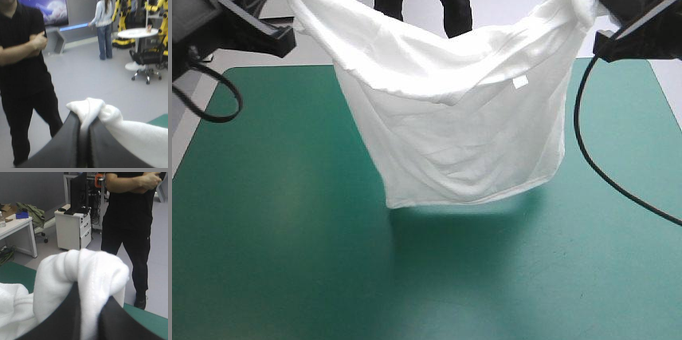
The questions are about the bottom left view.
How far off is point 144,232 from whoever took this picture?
131.4 centimeters, roughly.
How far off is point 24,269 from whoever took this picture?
102.7 centimeters, roughly.
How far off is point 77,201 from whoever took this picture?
244.5 centimeters, roughly.
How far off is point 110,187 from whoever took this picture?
120.9 centimeters, roughly.
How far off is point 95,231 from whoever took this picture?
328.4 centimeters, roughly.
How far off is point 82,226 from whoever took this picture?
248.0 centimeters, roughly.
